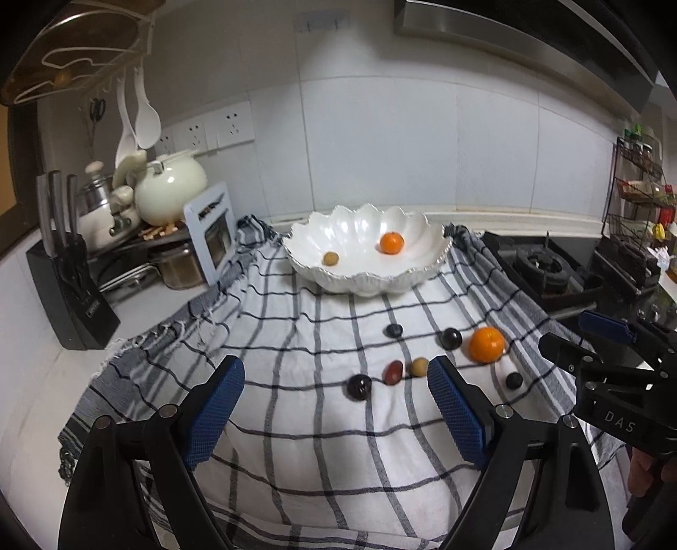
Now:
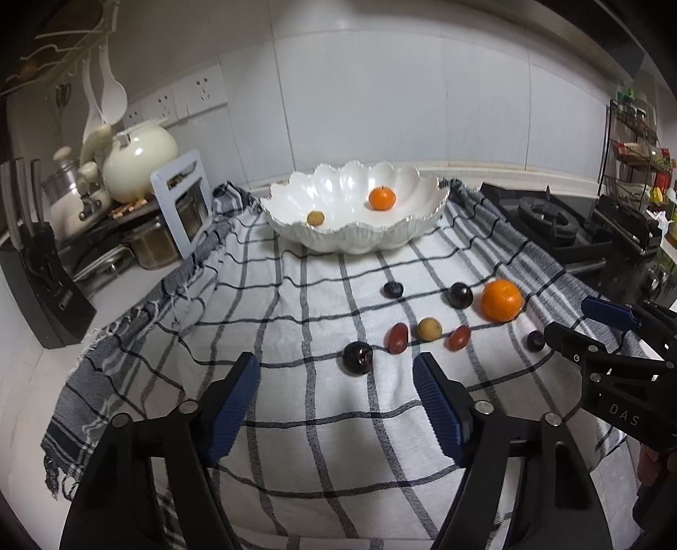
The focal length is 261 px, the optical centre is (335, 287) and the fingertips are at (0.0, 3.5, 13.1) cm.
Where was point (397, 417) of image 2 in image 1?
[388, 436]
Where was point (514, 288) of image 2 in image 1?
[499, 334]
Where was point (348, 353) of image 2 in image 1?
[351, 383]
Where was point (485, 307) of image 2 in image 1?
[472, 350]
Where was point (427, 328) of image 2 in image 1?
[418, 366]
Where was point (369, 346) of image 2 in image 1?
[369, 378]
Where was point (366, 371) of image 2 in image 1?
[365, 398]
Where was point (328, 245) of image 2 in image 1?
[341, 288]
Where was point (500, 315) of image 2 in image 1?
[484, 357]
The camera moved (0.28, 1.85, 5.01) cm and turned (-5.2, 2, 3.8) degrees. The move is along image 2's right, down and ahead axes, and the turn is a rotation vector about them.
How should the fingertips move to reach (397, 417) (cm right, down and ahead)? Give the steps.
Same point in image 1: (388, 436)
Lens distortion: too large to triangulate
Estimated depth ≈ 18.0 cm
Right of the camera ≈ 4.9 cm
Down from the camera ≈ 10.1 cm
From the fingertips = (right, down, depth) - fingertips = (4.9, 10.1, 18.0) - (0.0, 3.5, 13.1) = (4.9, 6.6, 4.9) cm
Would closing now pinch that exact spot? no
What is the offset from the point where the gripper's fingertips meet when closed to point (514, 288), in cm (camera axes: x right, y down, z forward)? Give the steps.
Same point in image 1: (499, 334)
Lens distortion: too large to triangulate
Estimated depth ≈ 22.3 cm
Right of the camera ≈ 18.5 cm
Down from the camera ≈ 0.1 cm
From the fingertips = (right, down, depth) - fingertips = (18.5, 0.1, 22.3) - (0.0, 3.5, 13.1) = (18.5, -3.4, 9.2) cm
Would closing now pinch that exact spot? no
